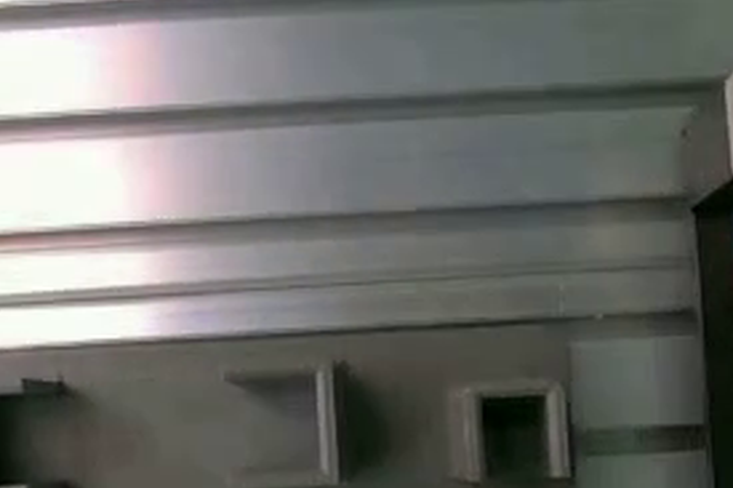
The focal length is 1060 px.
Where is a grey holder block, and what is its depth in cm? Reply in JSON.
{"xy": [507, 422], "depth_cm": 34.3}
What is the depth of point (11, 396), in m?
0.356
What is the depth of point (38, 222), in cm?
36.4
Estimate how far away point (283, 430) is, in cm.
35.6
